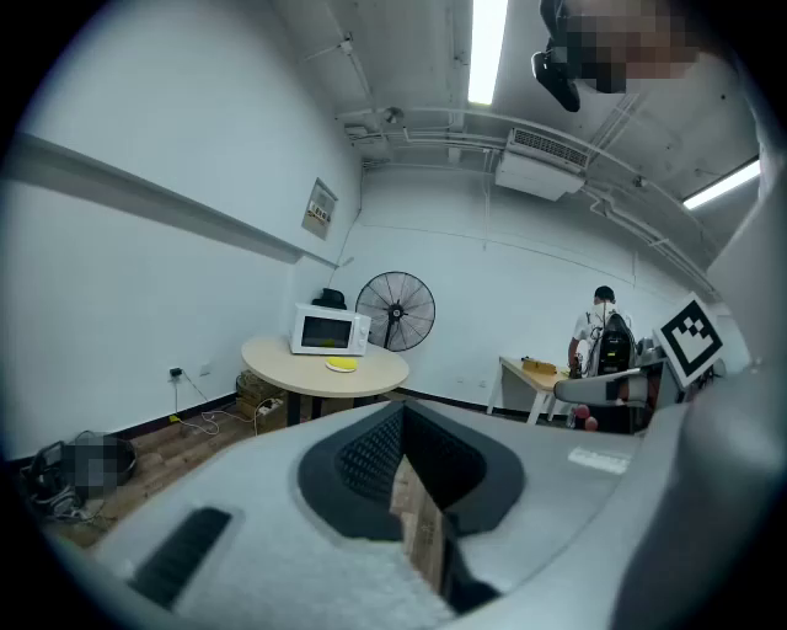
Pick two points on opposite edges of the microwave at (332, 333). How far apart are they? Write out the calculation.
Real size ~ 42.6 cm
Edges: (293, 327), (366, 338)
Apparent size = sqrt((366 - 293)**2 + (338 - 327)**2) = 74 px
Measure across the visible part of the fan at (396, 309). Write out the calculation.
Real size ~ 78.3 cm
Edges: (381, 274), (413, 346)
Apparent size = sqrt((413 - 381)**2 + (346 - 274)**2) = 79 px
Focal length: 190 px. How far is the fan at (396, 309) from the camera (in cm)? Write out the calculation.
Depth = focal length * real size / apparent size = 190 * 78.3 / 79 = 188.3 cm
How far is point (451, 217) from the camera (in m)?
2.200
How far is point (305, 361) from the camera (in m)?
0.869
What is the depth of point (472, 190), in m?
2.144
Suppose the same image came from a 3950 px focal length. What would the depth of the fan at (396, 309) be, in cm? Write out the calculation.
Depth = focal length * real size / apparent size = 3950 * 78.3 / 79 = 3915.0 cm
